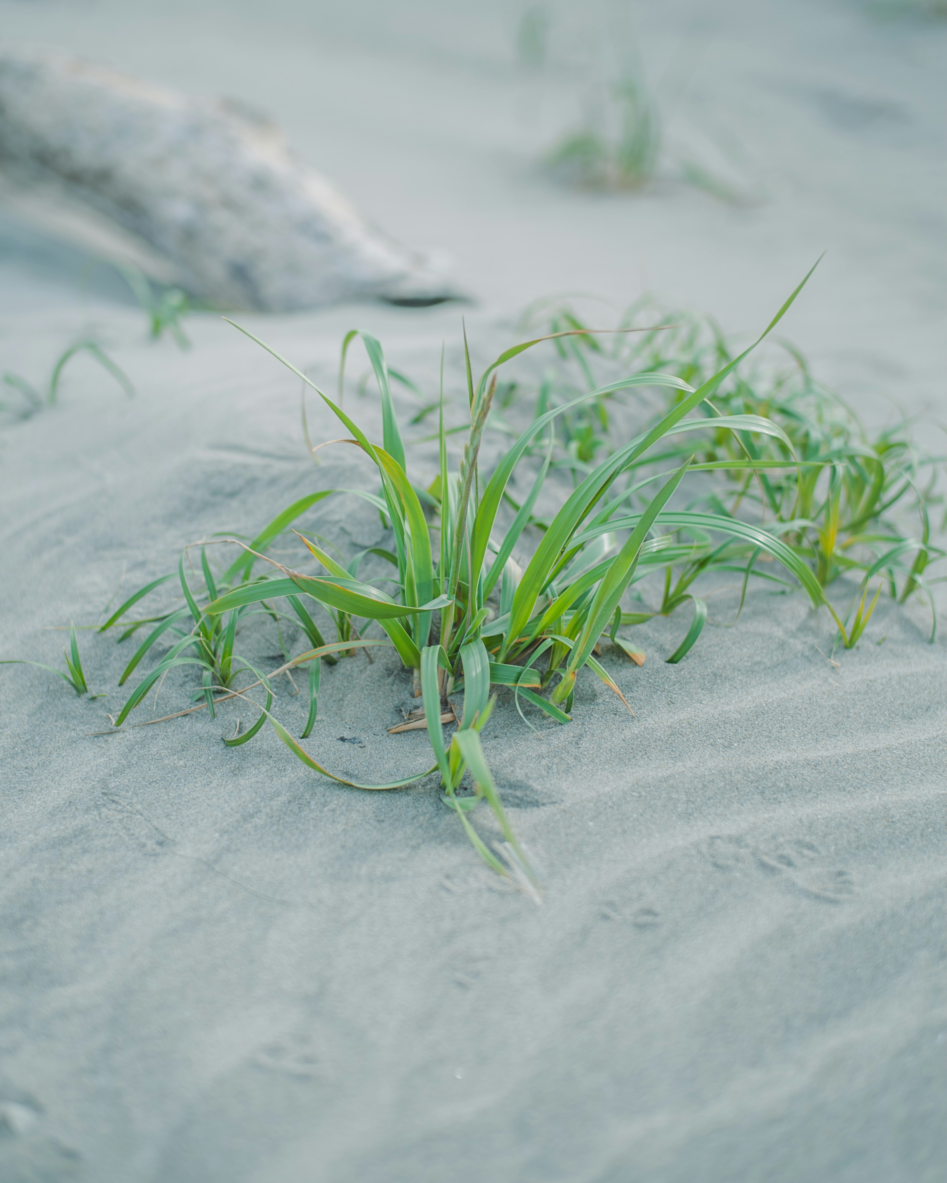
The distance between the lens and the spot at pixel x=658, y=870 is 49.5 cm.
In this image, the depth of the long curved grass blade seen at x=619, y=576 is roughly 53.7 cm.
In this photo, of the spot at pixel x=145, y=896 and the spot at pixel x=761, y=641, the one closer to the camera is the spot at pixel x=145, y=896.
